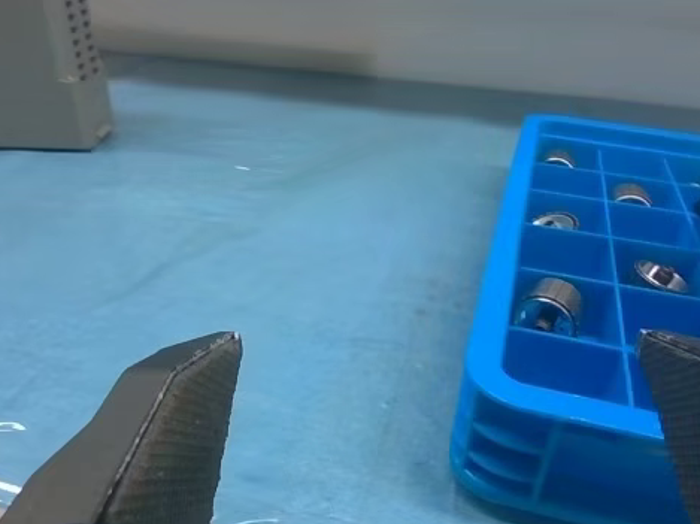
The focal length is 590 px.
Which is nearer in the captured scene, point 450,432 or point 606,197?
point 450,432

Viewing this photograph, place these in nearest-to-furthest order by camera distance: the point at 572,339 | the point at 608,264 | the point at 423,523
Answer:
the point at 423,523, the point at 572,339, the point at 608,264

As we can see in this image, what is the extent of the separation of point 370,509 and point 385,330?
116 mm

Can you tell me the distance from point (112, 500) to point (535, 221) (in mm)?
343

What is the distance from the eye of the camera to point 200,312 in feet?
1.09

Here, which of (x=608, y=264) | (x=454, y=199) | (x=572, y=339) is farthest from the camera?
(x=454, y=199)

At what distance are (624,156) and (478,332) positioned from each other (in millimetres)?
313

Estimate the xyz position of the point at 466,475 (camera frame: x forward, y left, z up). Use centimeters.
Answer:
(21.4, -4.4, -8.1)

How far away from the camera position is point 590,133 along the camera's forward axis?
0.47 metres

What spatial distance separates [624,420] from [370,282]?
19.8cm

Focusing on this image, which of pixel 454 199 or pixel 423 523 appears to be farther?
pixel 454 199

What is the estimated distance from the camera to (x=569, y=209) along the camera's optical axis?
384 mm

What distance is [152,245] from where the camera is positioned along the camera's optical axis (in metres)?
0.40

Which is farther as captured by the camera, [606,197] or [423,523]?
[606,197]

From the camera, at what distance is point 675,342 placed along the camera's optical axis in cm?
8.9

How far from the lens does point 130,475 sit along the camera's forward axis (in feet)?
0.21

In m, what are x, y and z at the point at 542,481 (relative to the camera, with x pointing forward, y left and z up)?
(0.196, -0.067, -0.077)

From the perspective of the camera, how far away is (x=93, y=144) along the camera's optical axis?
1.836 ft

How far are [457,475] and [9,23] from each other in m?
0.50

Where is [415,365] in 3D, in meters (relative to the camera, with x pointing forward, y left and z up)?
(0.291, -0.033, -0.052)

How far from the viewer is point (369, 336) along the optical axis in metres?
0.31

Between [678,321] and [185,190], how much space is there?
367mm

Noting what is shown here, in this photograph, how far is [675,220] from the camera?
362 mm
